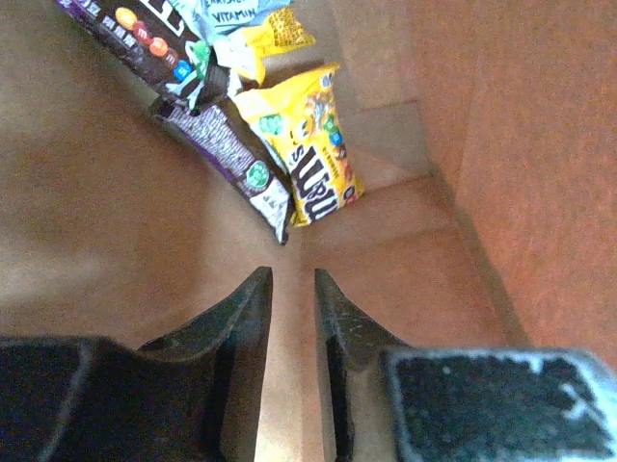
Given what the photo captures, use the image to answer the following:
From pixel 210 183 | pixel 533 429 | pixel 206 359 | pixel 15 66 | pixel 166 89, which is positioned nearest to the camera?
pixel 533 429

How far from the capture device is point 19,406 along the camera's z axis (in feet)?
0.101

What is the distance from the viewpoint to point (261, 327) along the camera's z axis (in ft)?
0.435

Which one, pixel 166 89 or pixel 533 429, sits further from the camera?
pixel 166 89

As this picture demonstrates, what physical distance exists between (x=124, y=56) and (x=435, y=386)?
18.2cm

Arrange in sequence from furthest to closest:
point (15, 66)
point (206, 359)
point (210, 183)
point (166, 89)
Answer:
1. point (210, 183)
2. point (166, 89)
3. point (15, 66)
4. point (206, 359)

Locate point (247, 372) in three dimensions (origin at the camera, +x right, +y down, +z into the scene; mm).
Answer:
(-16, 38, 102)

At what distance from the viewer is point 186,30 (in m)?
0.171

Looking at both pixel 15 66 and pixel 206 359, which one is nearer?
pixel 206 359

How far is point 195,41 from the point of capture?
0.175 m

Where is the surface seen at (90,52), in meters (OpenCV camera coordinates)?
(-0.093, -0.077, 0.159)

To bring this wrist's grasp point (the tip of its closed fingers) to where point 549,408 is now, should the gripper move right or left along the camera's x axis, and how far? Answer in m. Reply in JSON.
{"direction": "right", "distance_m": 0.019}

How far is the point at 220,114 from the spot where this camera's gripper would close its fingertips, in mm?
111

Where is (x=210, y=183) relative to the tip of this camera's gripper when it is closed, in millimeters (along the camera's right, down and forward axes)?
(-60, -49, 79)

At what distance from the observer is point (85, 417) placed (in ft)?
0.115

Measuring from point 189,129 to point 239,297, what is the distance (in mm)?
121

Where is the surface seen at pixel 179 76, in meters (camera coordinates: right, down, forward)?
(-0.060, -0.073, 0.175)

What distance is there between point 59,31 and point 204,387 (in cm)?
16.0

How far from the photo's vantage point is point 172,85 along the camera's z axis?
17.6 centimetres

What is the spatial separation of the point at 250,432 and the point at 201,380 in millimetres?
62

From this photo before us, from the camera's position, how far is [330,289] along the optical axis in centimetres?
11.9

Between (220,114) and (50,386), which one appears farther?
(220,114)

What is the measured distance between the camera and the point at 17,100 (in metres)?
0.138

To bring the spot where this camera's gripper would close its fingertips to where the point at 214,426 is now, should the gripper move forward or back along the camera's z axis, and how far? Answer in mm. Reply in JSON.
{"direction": "back", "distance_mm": 80}

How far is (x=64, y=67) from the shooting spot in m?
0.151

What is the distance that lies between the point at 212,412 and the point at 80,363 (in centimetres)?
3.9

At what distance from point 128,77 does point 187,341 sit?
0.487 ft
